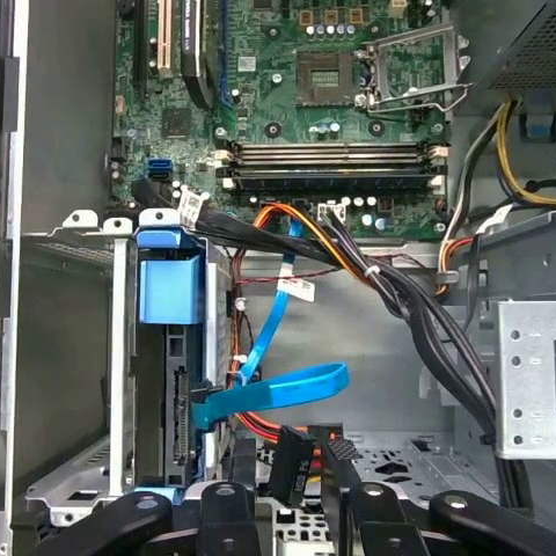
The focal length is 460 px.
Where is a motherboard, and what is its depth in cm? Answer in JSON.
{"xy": [334, 104], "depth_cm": 33.3}
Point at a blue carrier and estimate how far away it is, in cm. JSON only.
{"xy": [169, 290], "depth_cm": 19.0}
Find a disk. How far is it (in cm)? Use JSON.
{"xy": [175, 405], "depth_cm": 19.2}
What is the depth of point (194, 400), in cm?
19.4
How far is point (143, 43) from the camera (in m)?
0.338
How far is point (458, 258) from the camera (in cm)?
29.7
